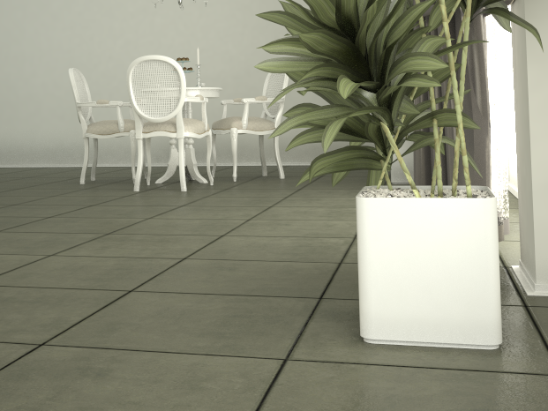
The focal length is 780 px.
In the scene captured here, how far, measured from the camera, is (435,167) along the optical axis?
6.86ft

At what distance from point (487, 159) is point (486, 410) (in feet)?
4.92

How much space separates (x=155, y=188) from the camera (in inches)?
251

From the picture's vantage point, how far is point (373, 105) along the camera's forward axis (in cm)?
190

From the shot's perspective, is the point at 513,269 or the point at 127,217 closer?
the point at 513,269

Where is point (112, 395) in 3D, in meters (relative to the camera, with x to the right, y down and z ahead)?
(-0.33, 0.38, 1.63)

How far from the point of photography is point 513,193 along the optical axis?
5403mm

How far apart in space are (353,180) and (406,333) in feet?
16.1

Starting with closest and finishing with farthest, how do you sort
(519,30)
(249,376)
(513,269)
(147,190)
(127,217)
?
1. (249,376)
2. (519,30)
3. (513,269)
4. (127,217)
5. (147,190)

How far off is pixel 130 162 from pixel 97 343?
764cm

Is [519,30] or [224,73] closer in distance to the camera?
[519,30]

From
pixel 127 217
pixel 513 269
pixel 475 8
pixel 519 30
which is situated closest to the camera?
pixel 475 8

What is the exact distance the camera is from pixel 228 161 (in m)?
9.24

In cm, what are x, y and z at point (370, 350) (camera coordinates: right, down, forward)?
(22, 34, 194)

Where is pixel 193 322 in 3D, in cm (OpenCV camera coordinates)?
(-22, 32, 219)

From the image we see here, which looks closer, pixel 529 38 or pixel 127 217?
pixel 529 38

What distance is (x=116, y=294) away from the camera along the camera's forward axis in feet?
8.33

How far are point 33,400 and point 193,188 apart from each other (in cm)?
474

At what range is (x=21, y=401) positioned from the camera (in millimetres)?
1595

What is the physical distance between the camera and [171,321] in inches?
86.7

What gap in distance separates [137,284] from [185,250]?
692 millimetres

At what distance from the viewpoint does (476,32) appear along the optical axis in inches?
112

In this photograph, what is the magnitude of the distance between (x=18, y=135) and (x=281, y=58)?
8.53m
